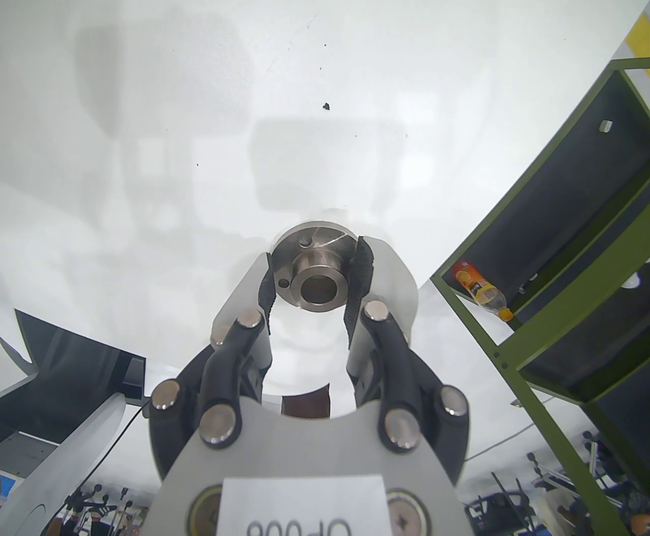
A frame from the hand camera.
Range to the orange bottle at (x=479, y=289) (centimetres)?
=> 65.3
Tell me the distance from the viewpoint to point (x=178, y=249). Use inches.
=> 5.5
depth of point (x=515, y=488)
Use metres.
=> 1.995
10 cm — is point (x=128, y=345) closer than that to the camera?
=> no
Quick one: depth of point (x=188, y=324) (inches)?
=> 6.6
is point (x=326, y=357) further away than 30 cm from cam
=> no
